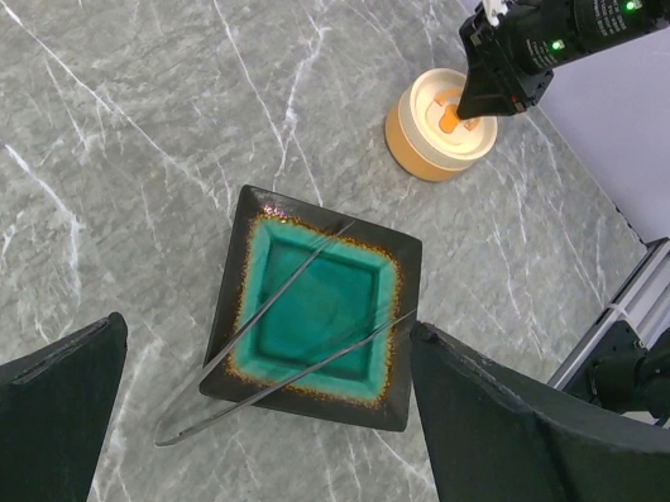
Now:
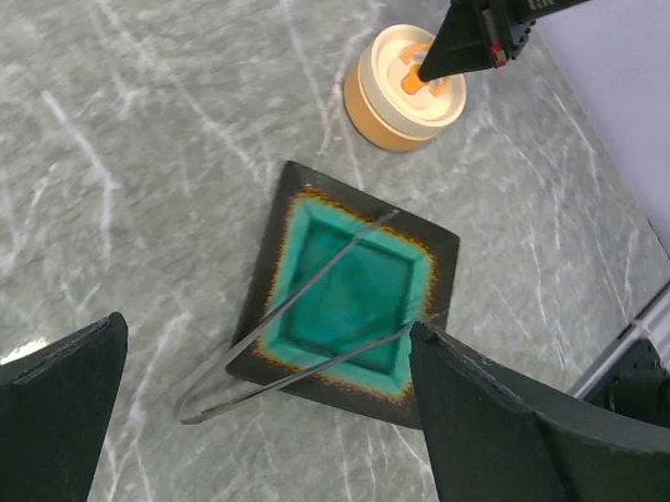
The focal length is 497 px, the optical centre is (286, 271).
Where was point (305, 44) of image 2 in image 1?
[255, 74]
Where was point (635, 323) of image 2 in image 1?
[611, 306]
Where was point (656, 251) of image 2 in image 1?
[626, 234]
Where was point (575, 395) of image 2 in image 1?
[558, 384]
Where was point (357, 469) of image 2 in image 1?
[340, 476]
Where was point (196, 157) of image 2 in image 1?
[157, 191]
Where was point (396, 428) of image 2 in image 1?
[376, 432]
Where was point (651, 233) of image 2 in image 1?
[619, 217]
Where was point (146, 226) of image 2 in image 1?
[113, 261]
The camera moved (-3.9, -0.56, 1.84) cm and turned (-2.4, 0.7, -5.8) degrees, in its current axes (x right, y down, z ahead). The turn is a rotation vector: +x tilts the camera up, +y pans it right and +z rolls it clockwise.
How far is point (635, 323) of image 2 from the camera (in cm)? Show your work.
Same point in image 1: (611, 306)
Lens distortion: small
Corrected for the turn = (611, 306) rotated by (2.4, -0.7, 5.8) degrees = (597, 317)
Shift in x = 597 - 635 = -38 px
Pixels from centre = 597 - 286 = 311 px
Depth = (focal length · move right - pixels from centre · move ahead) / shift = (497 · (-3.9) - 311 · 1.84) / (-38) = (-1938.3 - 572.24) / (-38) = -2510.54 / (-38) = 66.1 cm
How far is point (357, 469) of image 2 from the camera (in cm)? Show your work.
Same point in image 1: (340, 476)
Lens distortion: small
Corrected for the turn = (340, 476) rotated by (2.4, -0.7, 5.8) degrees = (313, 456)
Shift in x = 313 - 357 = -44 px
Pixels from centre = 313 - 286 = 27 px
Depth = (focal length · move right - pixels from centre · move ahead) / shift = (497 · (-3.9) - 27 · 1.84) / (-44) = (-1938.3 - 49.68) / (-44) = -1987.98 / (-44) = 45.2 cm
